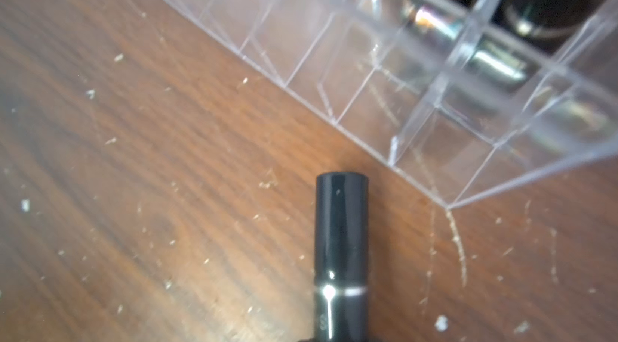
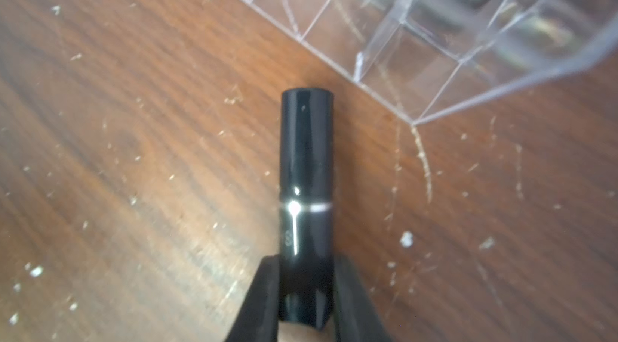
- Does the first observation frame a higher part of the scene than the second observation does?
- yes
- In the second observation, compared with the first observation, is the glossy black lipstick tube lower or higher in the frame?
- higher
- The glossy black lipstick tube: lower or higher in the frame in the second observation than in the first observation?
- higher
